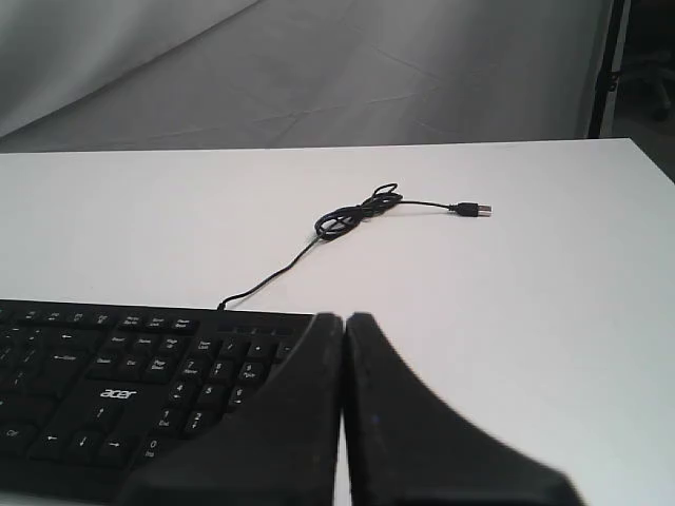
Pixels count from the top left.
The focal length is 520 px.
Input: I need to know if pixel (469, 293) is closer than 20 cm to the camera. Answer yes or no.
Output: no
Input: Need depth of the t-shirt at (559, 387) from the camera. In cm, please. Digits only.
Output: no t-shirt visible
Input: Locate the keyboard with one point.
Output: (115, 396)
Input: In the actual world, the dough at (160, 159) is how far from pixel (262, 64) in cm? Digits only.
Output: not visible
